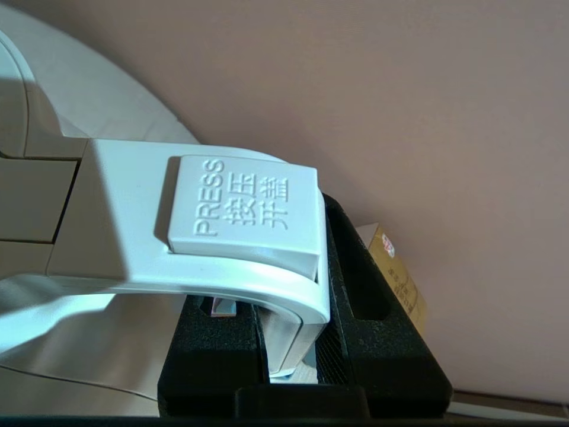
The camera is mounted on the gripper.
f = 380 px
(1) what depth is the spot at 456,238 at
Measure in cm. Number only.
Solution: 46.2
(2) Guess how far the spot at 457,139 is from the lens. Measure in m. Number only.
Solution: 0.366
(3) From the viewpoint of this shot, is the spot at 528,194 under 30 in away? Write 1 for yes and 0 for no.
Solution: 1
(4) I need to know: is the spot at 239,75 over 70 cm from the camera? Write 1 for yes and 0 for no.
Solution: 0
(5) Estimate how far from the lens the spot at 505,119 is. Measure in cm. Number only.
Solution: 33.9
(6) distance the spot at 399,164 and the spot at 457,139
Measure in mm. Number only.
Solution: 61
